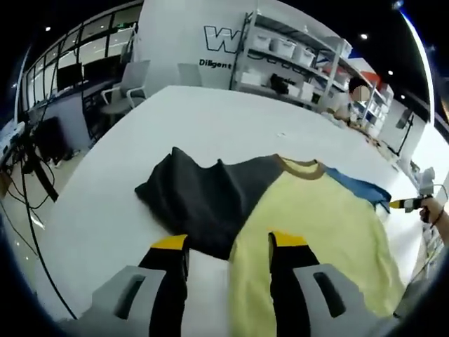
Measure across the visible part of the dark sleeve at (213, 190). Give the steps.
Physical size ≈ 12.8 cm
Edge pixels: (164, 159), (250, 213)
Size in pixels = √((250 - 164)² + (213 - 159)²) = 102 px
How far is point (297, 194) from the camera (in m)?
0.223
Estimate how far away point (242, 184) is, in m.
0.215
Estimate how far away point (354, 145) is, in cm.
59.3
